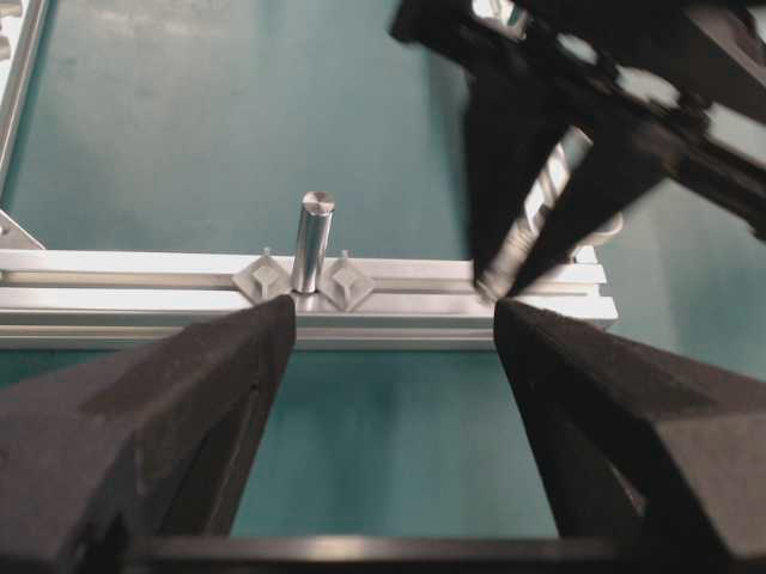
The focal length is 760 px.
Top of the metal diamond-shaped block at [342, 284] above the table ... 3 cm
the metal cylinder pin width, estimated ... 1 cm
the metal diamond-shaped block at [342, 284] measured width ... 2 cm
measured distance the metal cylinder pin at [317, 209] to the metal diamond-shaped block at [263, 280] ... 5 cm
